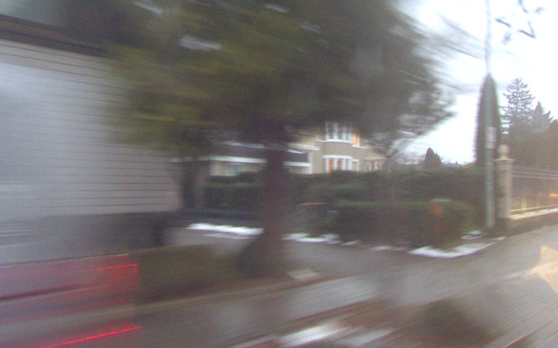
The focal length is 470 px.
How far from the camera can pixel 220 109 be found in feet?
17.4

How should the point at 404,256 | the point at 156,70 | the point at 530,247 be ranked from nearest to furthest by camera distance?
the point at 156,70
the point at 404,256
the point at 530,247

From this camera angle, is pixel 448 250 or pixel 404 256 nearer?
pixel 404 256

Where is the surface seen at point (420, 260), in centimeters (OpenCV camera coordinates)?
(274, 163, 945)

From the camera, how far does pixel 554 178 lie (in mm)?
19427

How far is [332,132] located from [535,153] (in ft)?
172

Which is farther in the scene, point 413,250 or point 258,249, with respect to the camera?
point 413,250

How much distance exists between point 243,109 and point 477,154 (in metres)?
14.4

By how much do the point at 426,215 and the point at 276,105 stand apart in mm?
6589

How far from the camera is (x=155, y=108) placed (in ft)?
17.4

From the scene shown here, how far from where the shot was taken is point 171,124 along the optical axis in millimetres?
5340

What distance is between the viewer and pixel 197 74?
5060mm

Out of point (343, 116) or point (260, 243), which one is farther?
point (260, 243)

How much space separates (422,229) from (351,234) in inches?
73.6

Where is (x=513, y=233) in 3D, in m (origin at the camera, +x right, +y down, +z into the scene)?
(6.62, 1.64, 14.03)

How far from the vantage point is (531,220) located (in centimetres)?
1605

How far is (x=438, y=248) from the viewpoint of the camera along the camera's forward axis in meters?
10.5

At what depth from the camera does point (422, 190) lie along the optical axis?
15.5 m

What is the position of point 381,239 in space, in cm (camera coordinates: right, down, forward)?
(245, 153, 1163)

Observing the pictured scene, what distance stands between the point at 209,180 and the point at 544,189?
12894mm

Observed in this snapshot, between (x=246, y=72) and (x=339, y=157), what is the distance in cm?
3899

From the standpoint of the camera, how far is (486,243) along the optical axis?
12149 millimetres

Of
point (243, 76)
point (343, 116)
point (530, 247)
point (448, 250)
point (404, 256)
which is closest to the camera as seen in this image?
point (243, 76)
